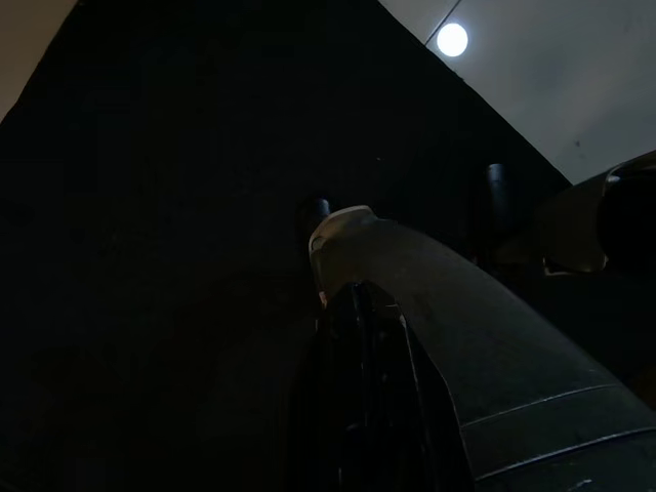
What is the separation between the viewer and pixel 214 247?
61.5 centimetres

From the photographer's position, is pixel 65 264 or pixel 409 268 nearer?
pixel 409 268

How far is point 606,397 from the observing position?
4.28 inches

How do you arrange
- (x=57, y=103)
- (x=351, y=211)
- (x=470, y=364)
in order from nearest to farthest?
1. (x=470, y=364)
2. (x=351, y=211)
3. (x=57, y=103)

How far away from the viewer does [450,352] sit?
10.8 centimetres

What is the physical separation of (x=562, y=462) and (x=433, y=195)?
0.603 meters

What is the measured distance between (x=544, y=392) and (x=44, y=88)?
67.3cm

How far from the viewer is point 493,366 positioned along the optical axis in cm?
10.3

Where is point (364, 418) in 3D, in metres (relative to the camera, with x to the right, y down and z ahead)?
(0.005, 0.029, 0.069)

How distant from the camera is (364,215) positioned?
0.999 feet

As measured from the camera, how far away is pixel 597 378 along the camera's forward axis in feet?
0.371

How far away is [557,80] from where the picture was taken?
0.619 m

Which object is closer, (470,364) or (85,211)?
(470,364)

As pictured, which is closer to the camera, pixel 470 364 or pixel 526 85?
pixel 470 364

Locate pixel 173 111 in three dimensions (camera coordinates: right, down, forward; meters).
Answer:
(-0.220, -0.186, 0.579)

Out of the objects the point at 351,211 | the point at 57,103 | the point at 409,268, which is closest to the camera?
the point at 409,268

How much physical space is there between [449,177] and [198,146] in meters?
0.383

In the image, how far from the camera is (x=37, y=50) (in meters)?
0.547

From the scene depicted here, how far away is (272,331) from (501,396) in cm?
58.0

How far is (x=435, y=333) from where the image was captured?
0.117 meters

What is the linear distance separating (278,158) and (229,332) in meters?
0.274

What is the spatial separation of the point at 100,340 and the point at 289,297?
281mm

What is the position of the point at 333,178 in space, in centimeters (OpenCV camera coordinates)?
(0.3, -10.0, 63.0)
